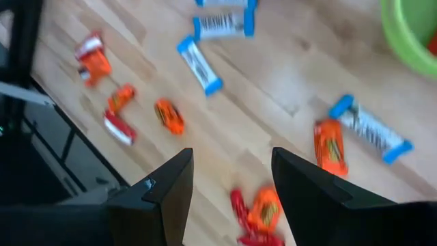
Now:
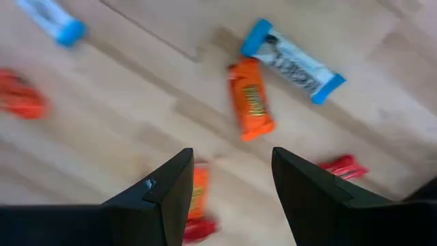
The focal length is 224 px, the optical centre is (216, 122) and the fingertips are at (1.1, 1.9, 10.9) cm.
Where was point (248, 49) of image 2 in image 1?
[334, 113]
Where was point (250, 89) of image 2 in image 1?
[331, 141]
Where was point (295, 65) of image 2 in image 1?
[370, 129]
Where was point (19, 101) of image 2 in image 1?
[173, 122]
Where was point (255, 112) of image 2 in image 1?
[333, 159]
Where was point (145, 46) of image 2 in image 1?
[259, 100]
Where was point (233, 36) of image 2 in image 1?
[323, 102]
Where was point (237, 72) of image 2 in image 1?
[323, 127]
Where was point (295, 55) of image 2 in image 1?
[371, 122]
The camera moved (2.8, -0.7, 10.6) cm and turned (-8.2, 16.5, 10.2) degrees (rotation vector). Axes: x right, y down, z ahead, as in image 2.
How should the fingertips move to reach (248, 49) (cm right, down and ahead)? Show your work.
Match in image 1: (334, 113)
Lens distortion: small
Without the rotation = (334, 113) rotated by (8.2, -16.5, -10.2) degrees = (257, 69)
Shift in y = 69 - 49 = 20 px
Pixels from centre = 69 - 122 = -53 px
Depth = (focal length × move down - pixels from centre × move ahead) / shift = (224 × (-0.7) - (-53) × 10.6) / 20 = (-156.8 - (-561.8)) / 20 = 405 / 20 = 20.2 cm
Right of the camera = (x - centre x) × depth / focal length = (248 - 216) × 20.2 / 224 = 2.9 cm
Down from the camera = (y - centre y) × depth / focal length = (49 - 122) × 20.2 / 224 = -6.6 cm
From the fingertips = (right, down, depth) - fingertips = (2.9, -6.6, 20.2) - (1.1, 1.9, 10.9) = (1.8, -8.5, 9.3) cm
Between the fingers? no
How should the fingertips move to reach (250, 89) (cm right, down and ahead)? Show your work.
Match in image 1: (331, 141)
Lens distortion: small
Without the rotation = (331, 141) rotated by (8.2, -16.5, -10.2) degrees = (257, 95)
Shift in x = 257 - 250 = 7 px, too small to triangulate
Depth ≈ 20.7 cm
Right of the camera = (x - centre x) × depth / focal length = (250 - 216) × 20.7 / 224 = 3.1 cm
Down from the camera = (y - centre y) × depth / focal length = (89 - 122) × 20.7 / 224 = -3.0 cm
From the fingertips = (right, down, depth) - fingertips = (3.1, -3.0, 20.7) - (1.1, 1.9, 10.9) = (2.0, -4.9, 9.8) cm
Between the fingers? no
